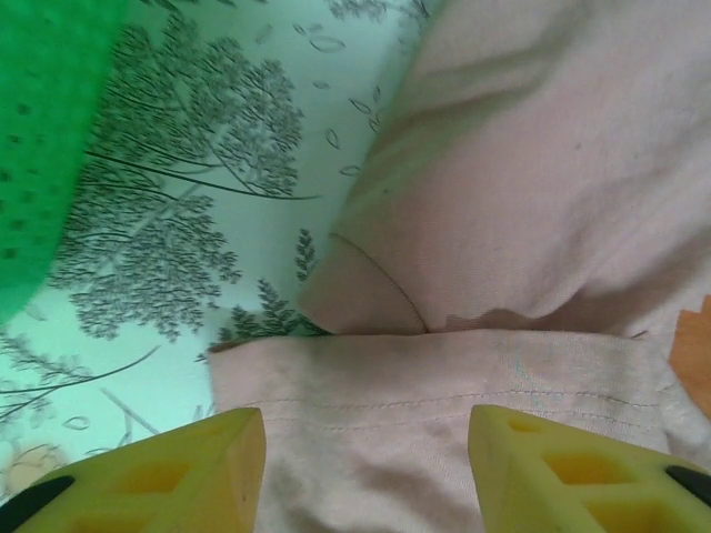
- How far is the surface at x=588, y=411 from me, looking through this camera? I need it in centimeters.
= 13.1
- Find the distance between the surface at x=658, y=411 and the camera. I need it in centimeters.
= 13.4
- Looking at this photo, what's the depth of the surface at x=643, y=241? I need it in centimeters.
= 14.4
